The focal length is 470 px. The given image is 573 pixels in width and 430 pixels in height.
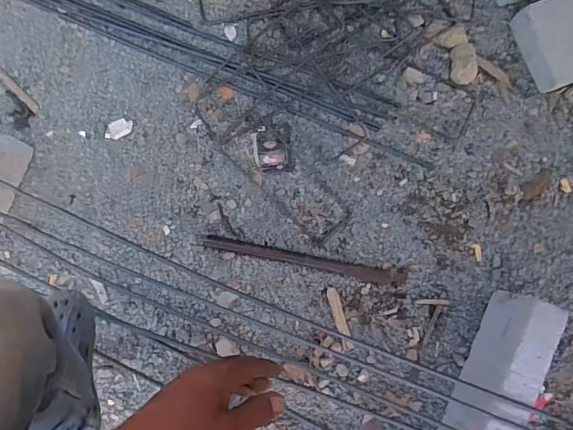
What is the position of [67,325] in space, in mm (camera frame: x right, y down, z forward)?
(-357, 181, 757)

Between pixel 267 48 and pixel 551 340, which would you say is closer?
pixel 551 340

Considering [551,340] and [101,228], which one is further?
[101,228]

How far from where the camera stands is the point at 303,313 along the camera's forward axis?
110.3cm

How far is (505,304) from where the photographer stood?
3.326 ft

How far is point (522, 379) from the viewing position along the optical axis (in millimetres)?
919

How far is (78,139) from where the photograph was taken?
1.106 meters

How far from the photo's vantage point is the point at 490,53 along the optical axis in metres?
1.173

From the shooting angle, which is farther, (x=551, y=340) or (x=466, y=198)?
(x=466, y=198)

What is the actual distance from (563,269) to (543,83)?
1.461 ft

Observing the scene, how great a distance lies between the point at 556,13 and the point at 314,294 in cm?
85.7

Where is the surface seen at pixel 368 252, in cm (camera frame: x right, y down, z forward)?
(19.3, 9.1, 112.0)

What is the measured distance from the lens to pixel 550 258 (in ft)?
3.714

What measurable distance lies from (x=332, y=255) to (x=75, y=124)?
0.681 meters

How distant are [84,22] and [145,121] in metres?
0.282

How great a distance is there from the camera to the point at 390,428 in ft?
3.555

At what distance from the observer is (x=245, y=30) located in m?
1.149

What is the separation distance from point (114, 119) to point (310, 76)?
1.561 feet

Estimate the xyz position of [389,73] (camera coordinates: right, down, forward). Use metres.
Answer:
(0.245, -0.336, 1.146)

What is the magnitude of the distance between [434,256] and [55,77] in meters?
0.989

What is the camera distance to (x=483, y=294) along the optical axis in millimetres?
1115
